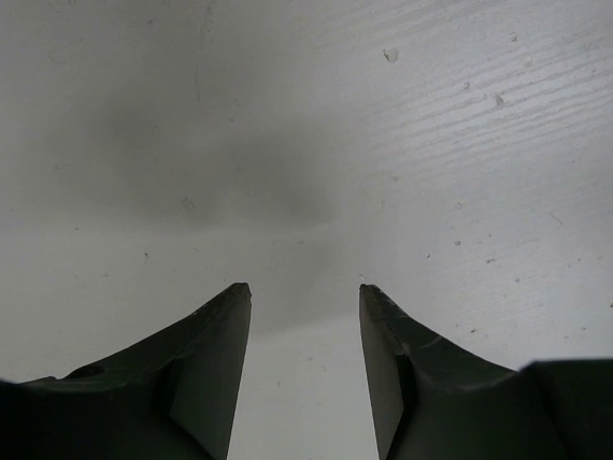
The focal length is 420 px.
Question: For pixel 289,270 and pixel 415,56, whose distance to the camera is larger?
Answer: pixel 289,270

Question: Is the distance from the camera to pixel 396,453 greater than the distance to pixel 323,44?
Answer: no

Question: Is pixel 555,187 further back in the scene than pixel 171,36?
Answer: yes

